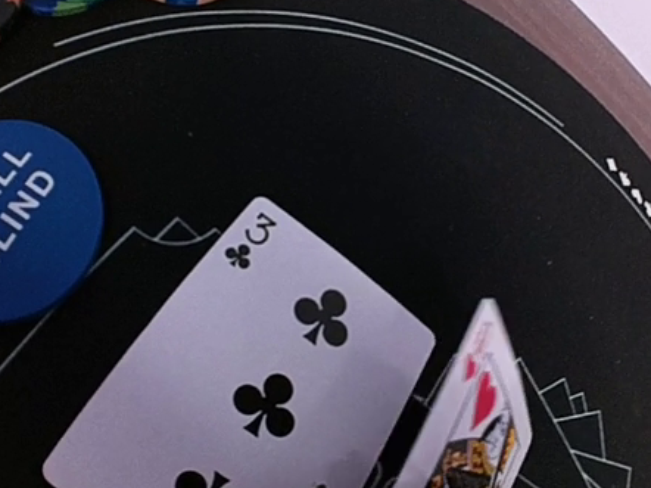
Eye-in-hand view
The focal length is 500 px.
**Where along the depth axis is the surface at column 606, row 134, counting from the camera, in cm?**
22.2 centimeters

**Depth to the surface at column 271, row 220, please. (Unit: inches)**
5.0 inches

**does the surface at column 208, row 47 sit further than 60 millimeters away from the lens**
yes

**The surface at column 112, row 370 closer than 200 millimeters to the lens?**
yes

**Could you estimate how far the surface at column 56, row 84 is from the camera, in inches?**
4.5 inches

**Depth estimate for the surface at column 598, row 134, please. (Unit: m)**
0.217 meters

